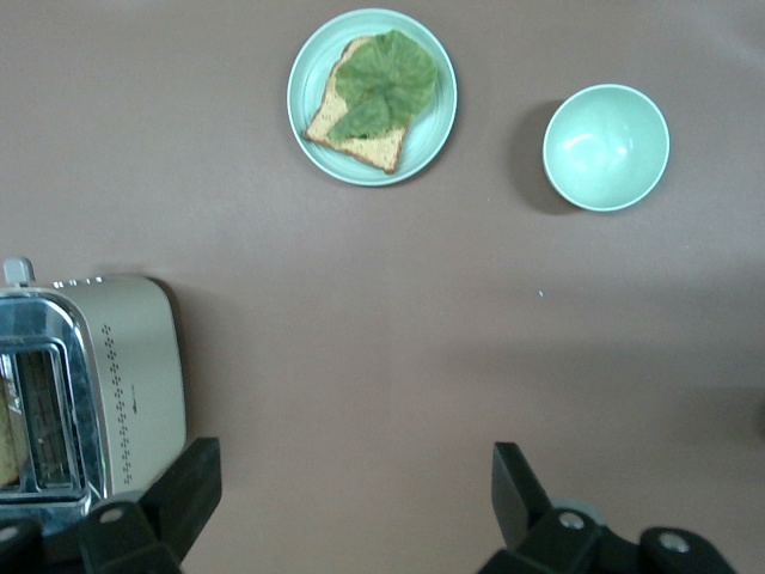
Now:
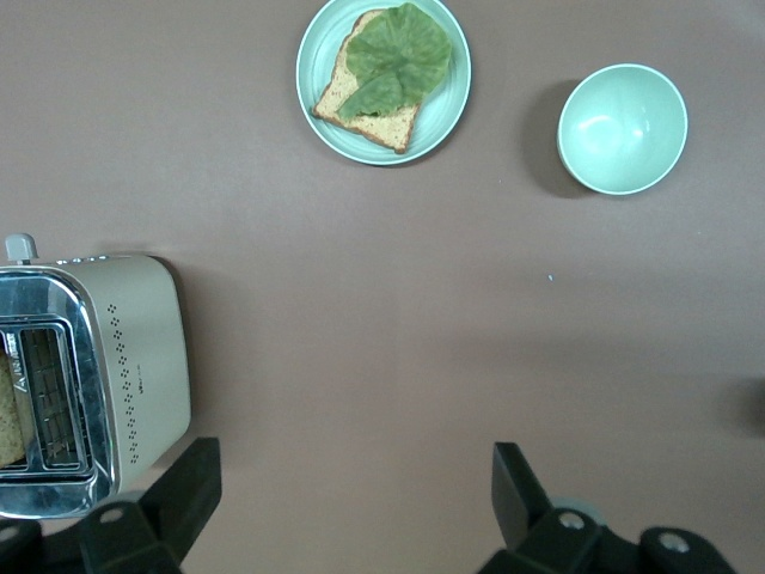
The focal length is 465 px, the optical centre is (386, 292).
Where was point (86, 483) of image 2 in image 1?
[79, 504]
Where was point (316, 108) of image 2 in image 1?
[307, 131]
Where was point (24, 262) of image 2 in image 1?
[21, 285]
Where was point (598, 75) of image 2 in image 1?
[580, 96]
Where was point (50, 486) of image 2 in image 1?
[43, 507]
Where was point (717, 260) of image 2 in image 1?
[706, 273]
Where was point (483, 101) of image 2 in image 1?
[470, 121]
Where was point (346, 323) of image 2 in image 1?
[339, 341]
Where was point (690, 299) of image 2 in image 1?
[680, 313]
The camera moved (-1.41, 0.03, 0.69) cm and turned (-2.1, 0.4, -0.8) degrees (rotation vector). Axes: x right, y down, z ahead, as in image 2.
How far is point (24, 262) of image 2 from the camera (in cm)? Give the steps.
Same point in image 1: (21, 285)
Lens distortion: small
Without the rotation = (21, 285) rotated by (2.1, -0.4, 0.8) degrees = (15, 263)
Disparity in x = 15 − 24 = -9 px, too small to triangulate
Depth ≈ 46.8 cm
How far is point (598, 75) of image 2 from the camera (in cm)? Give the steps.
Same point in image 1: (580, 96)
Lens distortion: small
Without the rotation = (580, 96) rotated by (2.1, -0.4, 0.8) degrees = (582, 79)
Disparity in x = 582 − 598 = -16 px
Pixels from centre = 582 − 386 = 196 px
Depth = (focal length × move right − pixels from centre × move ahead) ÷ disparity = (465 × (-1.41) − 196 × 0.69) ÷ (-16) = (-655.65 − 135.24) ÷ (-16) = -790.89 ÷ (-16) = 49.4 cm
